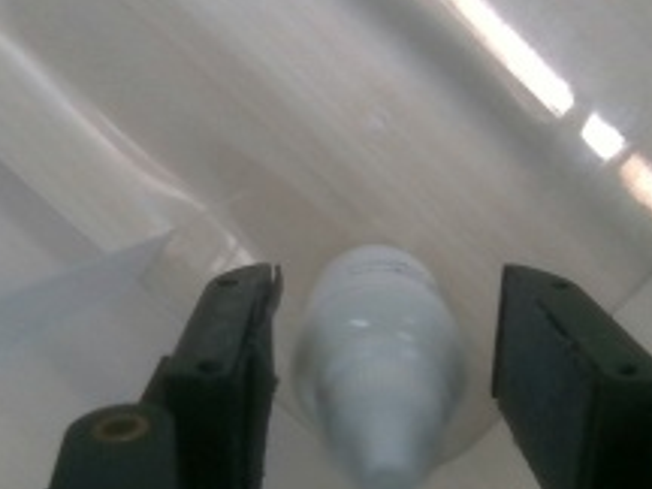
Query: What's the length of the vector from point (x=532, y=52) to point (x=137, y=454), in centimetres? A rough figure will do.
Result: 13
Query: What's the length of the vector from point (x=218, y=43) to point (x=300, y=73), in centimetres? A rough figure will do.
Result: 2
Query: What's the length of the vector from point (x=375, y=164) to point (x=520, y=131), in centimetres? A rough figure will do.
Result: 3
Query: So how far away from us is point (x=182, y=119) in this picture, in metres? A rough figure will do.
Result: 0.16
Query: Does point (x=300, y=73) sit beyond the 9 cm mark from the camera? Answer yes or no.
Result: yes
